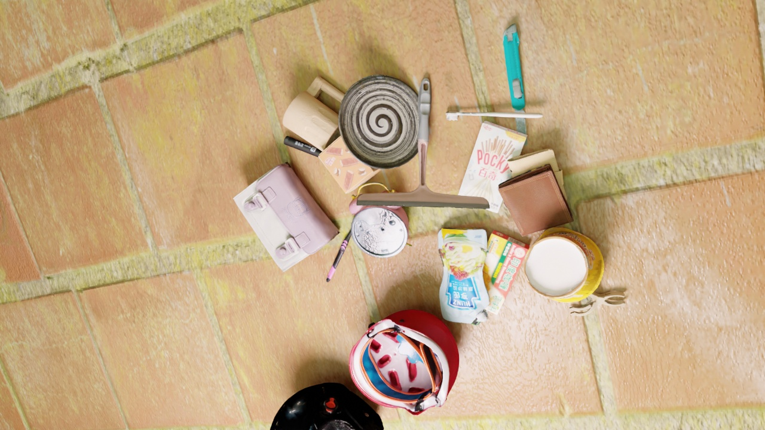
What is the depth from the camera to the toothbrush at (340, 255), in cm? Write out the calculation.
Opposite edges: (351, 229), (327, 282)
Real size across the view ≈ 12.8 cm
Apparent size = √((351 - 327)² + (282 - 229)²) = 58 px
Focal length ≈ 550 px
Depth = focal length × real size / apparent size = 550 × 12.8 / 58 = 121.4 cm
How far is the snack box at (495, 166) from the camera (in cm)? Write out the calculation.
Opposite edges: (515, 130), (487, 209)
Real size across the view ≈ 15.8 cm
Apparent size = √((515 - 487)² + (209 - 130)²) = 84 px
Depth = focal length × real size / apparent size = 550 × 15.8 / 84 = 103.5 cm
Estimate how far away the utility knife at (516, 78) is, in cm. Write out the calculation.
Opposite edges: (510, 24), (520, 132)
Real size across the view ≈ 19.5 cm
Apparent size = √((520 - 510)² + (132 - 24)²) = 108 px
Depth = focal length × real size / apparent size = 550 × 19.5 / 108 = 99.3 cm
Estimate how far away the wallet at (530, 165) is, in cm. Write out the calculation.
Opposite edges: (511, 173), (563, 173)
Real size across the view ≈ 9.5 cm
Apparent size = 563 - 511 = 52 px
Depth = focal length × real size / apparent size = 550 × 9.5 / 52 = 100.5 cm
